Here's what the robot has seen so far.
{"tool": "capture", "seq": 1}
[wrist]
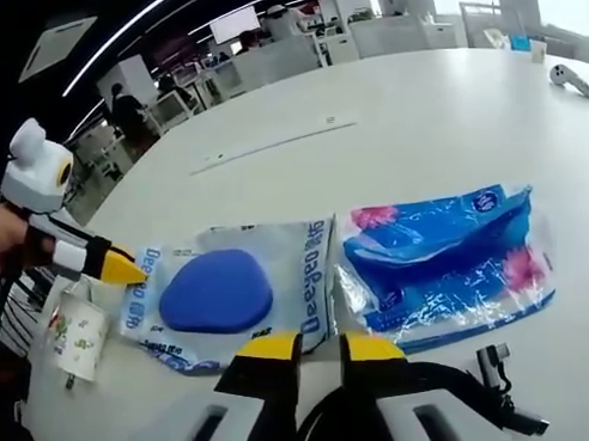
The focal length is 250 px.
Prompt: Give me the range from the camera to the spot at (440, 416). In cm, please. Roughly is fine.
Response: 4

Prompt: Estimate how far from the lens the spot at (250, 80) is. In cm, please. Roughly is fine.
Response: 135

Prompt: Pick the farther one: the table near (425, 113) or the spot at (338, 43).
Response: spot at (338, 43)

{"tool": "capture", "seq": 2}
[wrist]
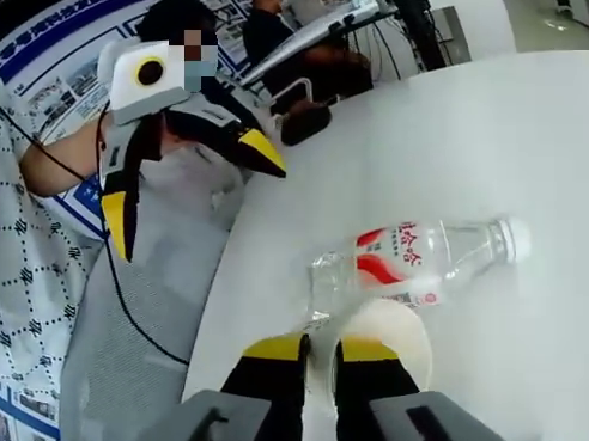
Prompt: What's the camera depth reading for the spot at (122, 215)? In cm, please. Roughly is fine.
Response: 14

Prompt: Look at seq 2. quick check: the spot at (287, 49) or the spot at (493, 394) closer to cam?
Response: spot at (493, 394)

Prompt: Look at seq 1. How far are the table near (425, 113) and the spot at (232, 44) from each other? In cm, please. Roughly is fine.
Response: 320

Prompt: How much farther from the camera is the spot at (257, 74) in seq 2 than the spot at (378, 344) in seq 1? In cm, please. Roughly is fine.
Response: 29

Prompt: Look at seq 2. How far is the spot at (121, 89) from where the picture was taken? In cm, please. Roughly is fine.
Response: 15

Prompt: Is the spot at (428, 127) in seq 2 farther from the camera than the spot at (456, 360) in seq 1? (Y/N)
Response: Y

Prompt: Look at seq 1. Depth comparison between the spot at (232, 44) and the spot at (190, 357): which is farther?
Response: spot at (232, 44)

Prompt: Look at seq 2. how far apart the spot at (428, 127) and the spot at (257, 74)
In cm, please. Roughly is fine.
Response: 29

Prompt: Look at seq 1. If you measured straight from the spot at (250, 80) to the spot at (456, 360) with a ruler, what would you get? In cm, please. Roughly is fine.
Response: 160

